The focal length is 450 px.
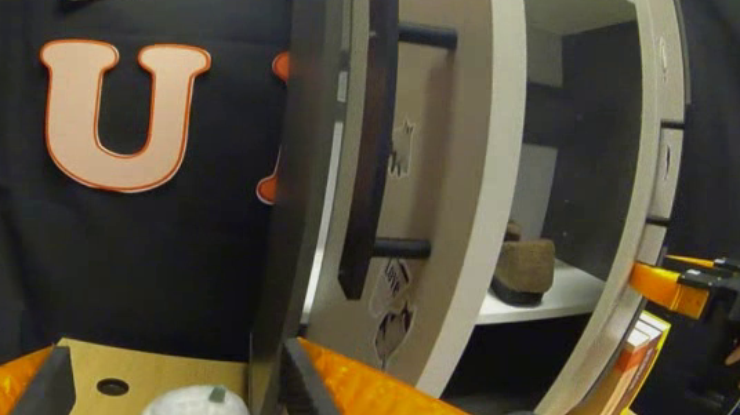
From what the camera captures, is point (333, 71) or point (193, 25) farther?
point (193, 25)

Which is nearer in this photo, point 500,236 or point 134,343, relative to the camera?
point 500,236

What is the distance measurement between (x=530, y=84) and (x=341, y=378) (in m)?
0.702

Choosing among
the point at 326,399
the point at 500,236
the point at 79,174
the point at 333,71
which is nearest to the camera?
the point at 326,399

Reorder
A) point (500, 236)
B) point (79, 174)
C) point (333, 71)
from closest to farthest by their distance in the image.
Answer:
point (500, 236) → point (333, 71) → point (79, 174)

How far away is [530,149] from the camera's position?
2.370 ft

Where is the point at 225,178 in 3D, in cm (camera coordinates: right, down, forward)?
(-26.0, -5.9, 76.8)

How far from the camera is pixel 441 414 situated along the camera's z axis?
10.9 centimetres

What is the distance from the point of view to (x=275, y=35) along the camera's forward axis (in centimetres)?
73.9

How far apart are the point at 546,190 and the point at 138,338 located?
0.841 meters

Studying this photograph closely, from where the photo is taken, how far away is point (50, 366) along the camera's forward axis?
104 mm

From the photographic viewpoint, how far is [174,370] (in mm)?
676

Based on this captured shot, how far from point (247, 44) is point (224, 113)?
15.2 cm

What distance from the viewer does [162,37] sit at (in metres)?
0.669

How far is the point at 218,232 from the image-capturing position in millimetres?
788

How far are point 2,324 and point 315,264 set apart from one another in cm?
75.5

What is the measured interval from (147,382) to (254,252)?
0.340 meters

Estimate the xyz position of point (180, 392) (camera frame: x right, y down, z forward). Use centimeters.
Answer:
(-20.1, 26.3, 46.1)

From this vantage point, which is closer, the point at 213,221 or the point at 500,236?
the point at 500,236

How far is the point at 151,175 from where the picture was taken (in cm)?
71.5

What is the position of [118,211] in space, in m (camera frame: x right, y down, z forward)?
(-0.454, 0.017, 0.711)

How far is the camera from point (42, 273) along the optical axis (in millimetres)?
683

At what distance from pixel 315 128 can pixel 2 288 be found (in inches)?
30.18
